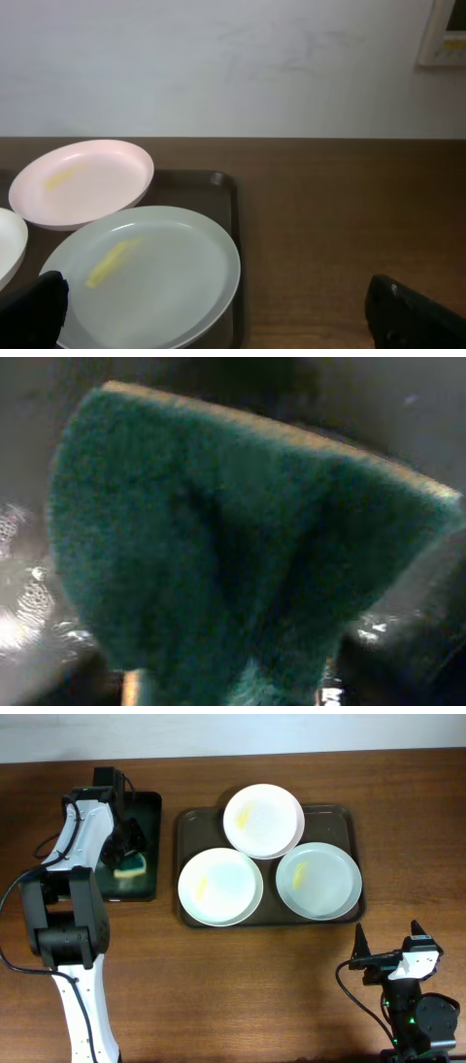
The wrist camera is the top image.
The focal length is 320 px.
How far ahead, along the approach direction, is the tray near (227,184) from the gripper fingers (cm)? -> 34.3
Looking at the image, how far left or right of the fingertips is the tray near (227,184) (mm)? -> right by 17
